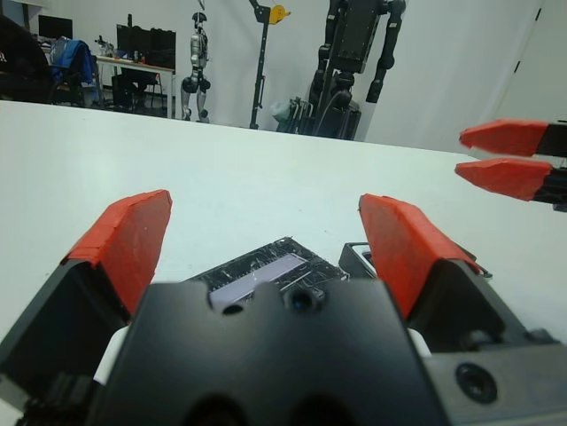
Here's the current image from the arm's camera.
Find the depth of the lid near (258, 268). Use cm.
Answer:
16.5
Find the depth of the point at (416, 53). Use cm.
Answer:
230.1
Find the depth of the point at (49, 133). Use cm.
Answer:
40.1
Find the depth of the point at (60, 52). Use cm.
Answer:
160.1
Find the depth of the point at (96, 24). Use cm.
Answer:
238.8
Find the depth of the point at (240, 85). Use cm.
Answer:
252.1
